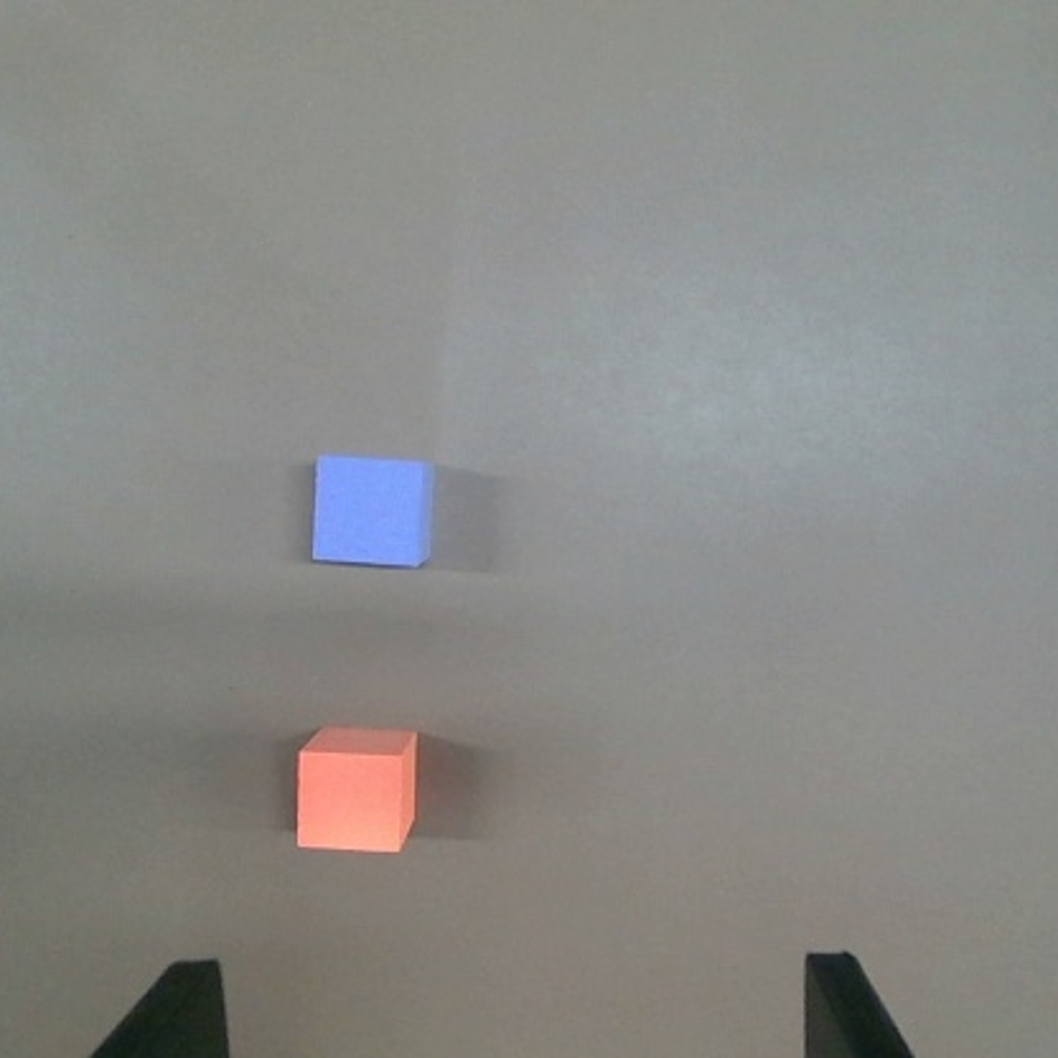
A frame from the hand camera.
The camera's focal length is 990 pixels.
Q1. will need to grip the blue block at column 375, row 502, how wide is it
A rough figure will do.
A1. Roughly 66 millimeters.

Q2. What's the orange block at column 357, row 774's width? A rough figure will do.
A2. Roughly 68 millimeters.

Q3. distance the orange block at column 357, row 774 and the blue block at column 375, row 502
A rough figure will do.
A3. Roughly 163 millimeters.

Q4. What depth does the camera see the orange block at column 357, row 774 at? A rough figure will do.
A4. Roughly 588 millimeters.

Q5. what is distance of the blue block at column 375, row 502 to the camera
A rough figure will do.
A5. Roughly 562 millimeters.

